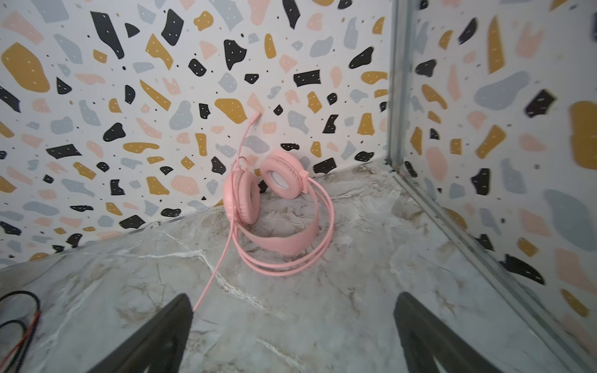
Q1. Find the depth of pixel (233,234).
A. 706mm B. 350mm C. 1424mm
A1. B

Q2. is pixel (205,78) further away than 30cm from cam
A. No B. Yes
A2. B

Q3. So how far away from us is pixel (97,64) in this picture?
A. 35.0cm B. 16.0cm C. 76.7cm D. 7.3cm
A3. A

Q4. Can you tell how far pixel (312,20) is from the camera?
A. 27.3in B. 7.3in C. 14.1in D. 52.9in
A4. C

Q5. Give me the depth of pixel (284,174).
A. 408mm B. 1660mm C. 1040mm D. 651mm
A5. A

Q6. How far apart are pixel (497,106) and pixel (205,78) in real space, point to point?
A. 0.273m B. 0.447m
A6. B

